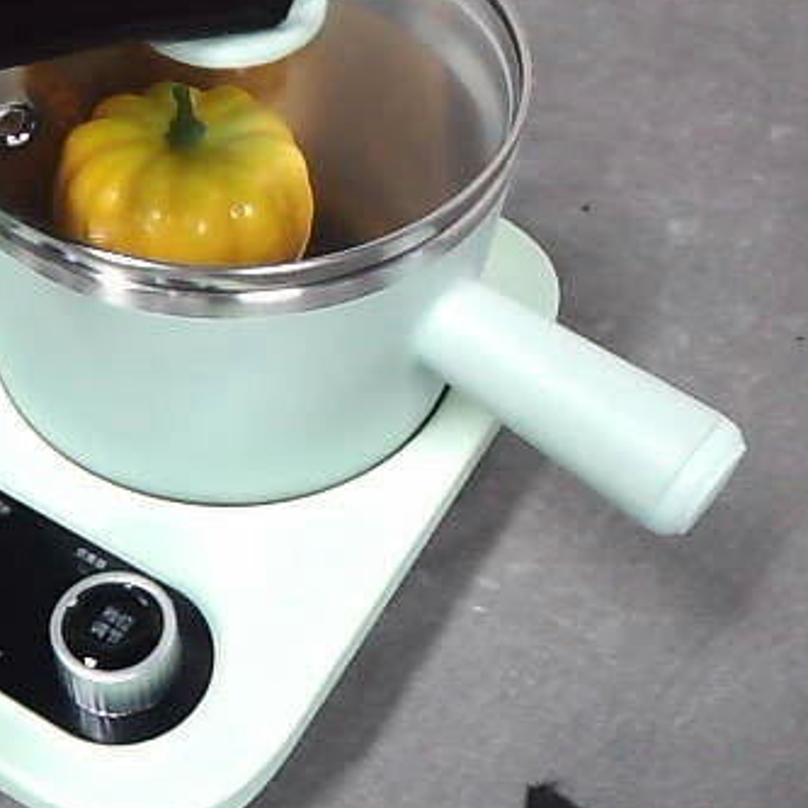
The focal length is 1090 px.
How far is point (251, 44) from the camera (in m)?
0.262
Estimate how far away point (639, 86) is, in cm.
51.8
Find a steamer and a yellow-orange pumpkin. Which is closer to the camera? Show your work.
Steamer: at (253, 350), depth ≈ 26.6 cm
Yellow-orange pumpkin: at (183, 185), depth ≈ 32.2 cm
Comparison: 26.6 < 32.2
Closer to the camera: steamer
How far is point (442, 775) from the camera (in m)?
0.340
